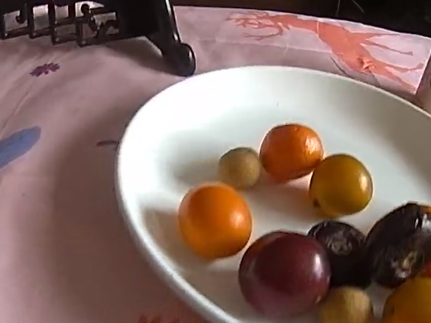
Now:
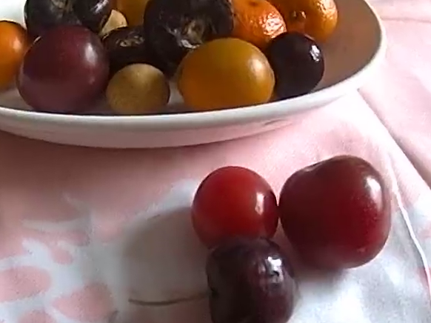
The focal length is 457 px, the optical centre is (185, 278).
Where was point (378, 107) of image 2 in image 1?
out of view
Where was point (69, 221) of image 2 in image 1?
out of view
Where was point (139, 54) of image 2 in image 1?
[352, 268]
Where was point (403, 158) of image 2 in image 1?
out of view
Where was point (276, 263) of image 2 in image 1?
out of view
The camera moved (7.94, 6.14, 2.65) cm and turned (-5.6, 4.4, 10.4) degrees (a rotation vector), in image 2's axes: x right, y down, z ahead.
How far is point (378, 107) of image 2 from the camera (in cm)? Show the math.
Same point in image 1: out of view, so can't triangulate
Depth by eye ≈ 21.1 cm
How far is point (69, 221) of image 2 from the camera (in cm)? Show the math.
Same point in image 1: out of view, so can't triangulate
Depth by eye ≈ 16.4 cm
